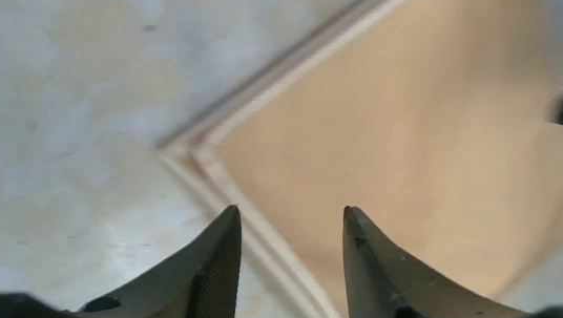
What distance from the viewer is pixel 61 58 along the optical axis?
0.187 m

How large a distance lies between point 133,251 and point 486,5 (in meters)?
0.246

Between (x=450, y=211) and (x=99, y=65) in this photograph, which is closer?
(x=99, y=65)

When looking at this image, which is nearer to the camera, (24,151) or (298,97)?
(24,151)

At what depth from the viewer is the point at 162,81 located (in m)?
0.205

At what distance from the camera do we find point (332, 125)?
245 millimetres

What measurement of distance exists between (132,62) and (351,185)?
13.3cm

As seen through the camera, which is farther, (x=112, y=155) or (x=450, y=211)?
(x=450, y=211)

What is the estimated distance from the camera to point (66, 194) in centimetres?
19.9

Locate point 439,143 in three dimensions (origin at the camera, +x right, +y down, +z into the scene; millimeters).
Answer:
(98, -10, 278)

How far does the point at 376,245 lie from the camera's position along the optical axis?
10.5 cm

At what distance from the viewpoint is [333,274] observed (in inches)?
3.53

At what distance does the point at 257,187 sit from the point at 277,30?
7.9 cm

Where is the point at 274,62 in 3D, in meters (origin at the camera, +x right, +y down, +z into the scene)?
(-0.003, -0.048, 0.226)

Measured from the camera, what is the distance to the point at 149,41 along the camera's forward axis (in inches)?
7.87

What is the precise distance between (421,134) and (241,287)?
0.692 feet

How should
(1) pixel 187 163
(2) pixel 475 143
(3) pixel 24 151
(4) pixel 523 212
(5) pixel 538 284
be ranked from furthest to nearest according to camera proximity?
(5) pixel 538 284
(4) pixel 523 212
(2) pixel 475 143
(1) pixel 187 163
(3) pixel 24 151

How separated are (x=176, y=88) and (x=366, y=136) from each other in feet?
0.354

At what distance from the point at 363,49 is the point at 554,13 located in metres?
0.160

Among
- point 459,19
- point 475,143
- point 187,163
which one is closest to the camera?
point 187,163

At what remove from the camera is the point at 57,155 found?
0.194m

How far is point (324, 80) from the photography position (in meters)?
0.237

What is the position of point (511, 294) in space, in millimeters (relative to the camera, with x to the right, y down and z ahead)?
(178, 105, 345)
